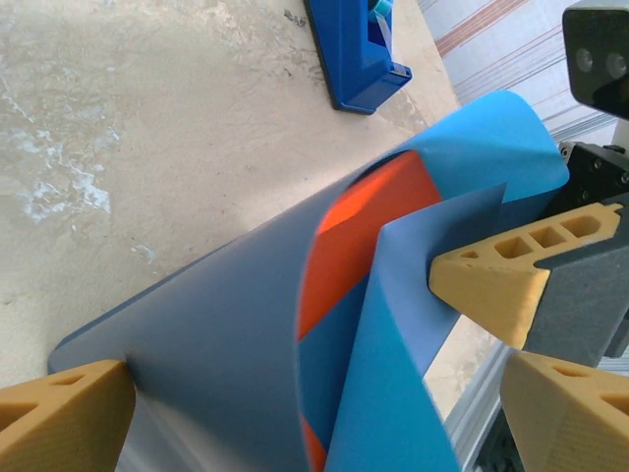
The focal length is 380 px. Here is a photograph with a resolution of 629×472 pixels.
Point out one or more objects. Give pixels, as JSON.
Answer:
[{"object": "orange box", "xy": [364, 226]}]

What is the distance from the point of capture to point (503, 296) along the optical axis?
12.7 cm

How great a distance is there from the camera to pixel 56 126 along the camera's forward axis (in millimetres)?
219

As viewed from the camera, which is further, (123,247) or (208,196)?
(208,196)

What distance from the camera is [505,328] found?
13.1 cm

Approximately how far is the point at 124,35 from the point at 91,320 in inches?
7.55

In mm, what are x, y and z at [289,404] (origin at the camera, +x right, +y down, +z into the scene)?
(-4, 34, 77)

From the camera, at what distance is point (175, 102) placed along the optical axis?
0.27 meters

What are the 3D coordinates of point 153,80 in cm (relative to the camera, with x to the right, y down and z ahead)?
(-11.0, -10.8, 26.8)

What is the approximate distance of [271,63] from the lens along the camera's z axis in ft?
1.15

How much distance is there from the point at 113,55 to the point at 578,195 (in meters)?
0.28

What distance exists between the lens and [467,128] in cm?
15.2

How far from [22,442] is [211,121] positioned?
0.26 meters

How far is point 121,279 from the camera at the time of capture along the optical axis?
22.1 centimetres

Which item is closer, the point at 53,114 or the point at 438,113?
the point at 53,114

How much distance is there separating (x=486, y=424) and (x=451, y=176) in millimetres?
381

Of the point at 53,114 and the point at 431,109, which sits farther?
the point at 431,109

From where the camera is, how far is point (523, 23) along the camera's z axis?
0.59 m
